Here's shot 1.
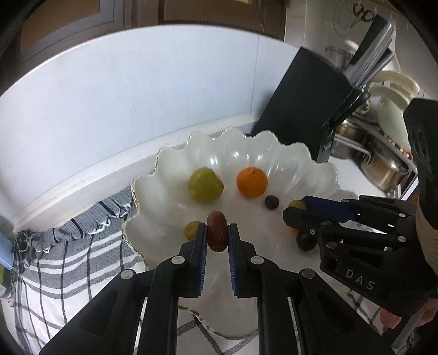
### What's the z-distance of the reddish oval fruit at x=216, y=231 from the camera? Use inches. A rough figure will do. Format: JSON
{"result_in": 5}

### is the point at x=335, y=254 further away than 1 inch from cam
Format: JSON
{"result": true}

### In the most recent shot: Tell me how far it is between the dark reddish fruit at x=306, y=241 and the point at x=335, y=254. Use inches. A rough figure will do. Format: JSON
{"result_in": 5}

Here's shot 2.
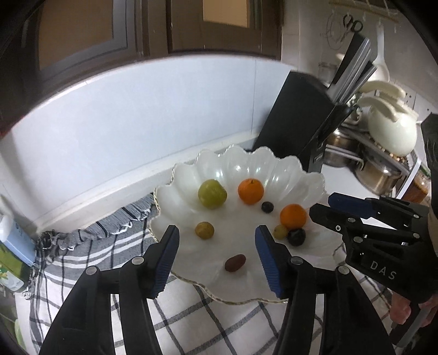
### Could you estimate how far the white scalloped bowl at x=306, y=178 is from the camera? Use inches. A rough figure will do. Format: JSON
{"result_in": 11}

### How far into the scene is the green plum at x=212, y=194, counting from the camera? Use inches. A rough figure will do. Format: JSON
{"result_in": 11}

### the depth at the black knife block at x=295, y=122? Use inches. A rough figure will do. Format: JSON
{"result_in": 11}

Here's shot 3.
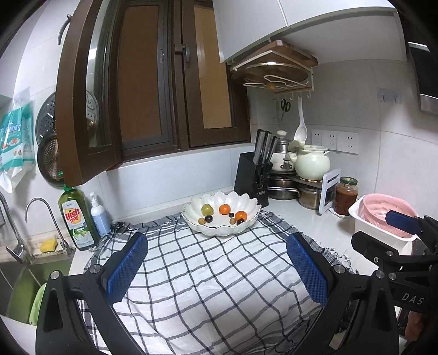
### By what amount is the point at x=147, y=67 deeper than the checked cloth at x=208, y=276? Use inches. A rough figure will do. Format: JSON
{"result_in": 10}

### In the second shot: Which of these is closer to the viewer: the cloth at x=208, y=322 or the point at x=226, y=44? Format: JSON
{"result": "cloth at x=208, y=322"}

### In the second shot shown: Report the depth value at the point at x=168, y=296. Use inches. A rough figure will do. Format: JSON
{"result_in": 7}

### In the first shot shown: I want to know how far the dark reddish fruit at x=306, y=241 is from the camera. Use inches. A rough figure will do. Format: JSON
{"result_in": 7}

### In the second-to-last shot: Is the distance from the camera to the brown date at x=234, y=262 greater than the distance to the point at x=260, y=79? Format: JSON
{"result": false}

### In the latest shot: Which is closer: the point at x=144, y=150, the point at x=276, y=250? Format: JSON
{"result": "point at x=276, y=250"}

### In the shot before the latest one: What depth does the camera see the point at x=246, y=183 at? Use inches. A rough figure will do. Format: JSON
{"result_in": 11}

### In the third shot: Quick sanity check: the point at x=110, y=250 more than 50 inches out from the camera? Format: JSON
{"result": false}

